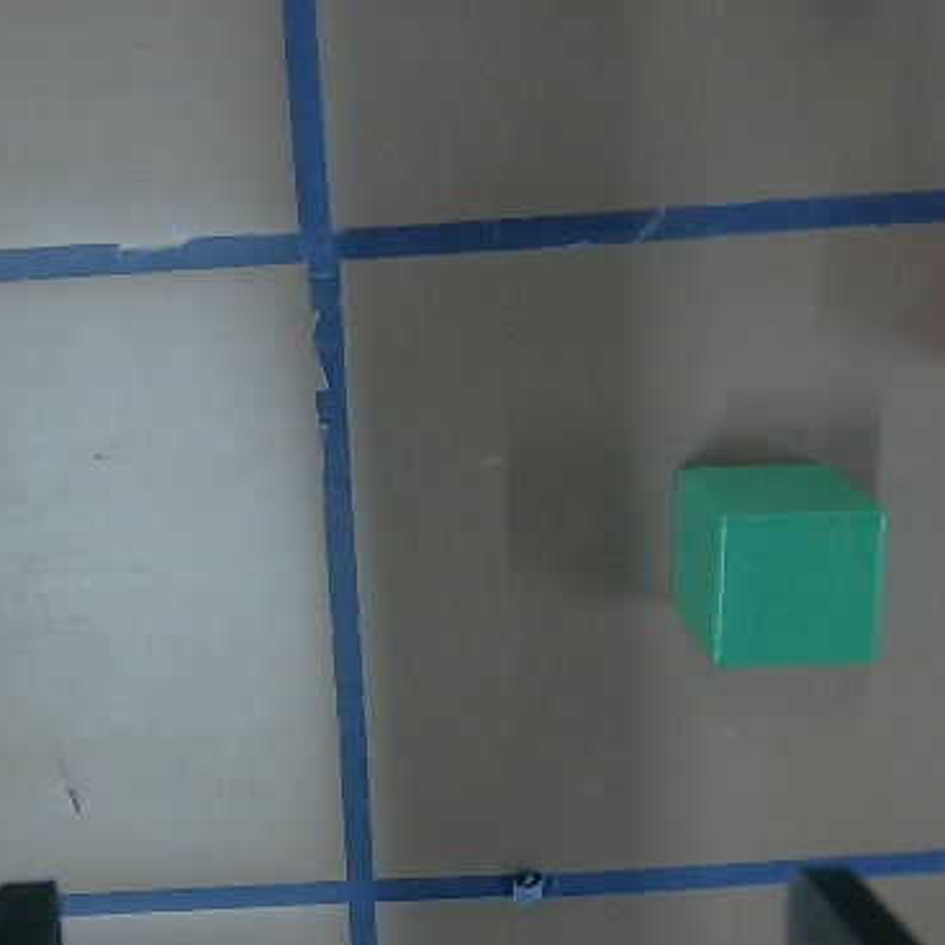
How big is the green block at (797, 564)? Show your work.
True size ~ 6.5 cm
Edges: (674, 564), (884, 564)
Apparent size = 884 - 674 = 210 px
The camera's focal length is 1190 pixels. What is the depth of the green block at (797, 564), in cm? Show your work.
Depth = focal length * true size / apparent size = 1190 * 6.5 / 210 = 36.8 cm
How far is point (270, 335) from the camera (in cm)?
38.3
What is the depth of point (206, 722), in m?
0.425
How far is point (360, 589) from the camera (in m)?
0.410
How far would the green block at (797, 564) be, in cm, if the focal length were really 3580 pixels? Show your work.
Depth = focal length * true size / apparent size = 3580 * 6.5 / 210 = 110.8 cm
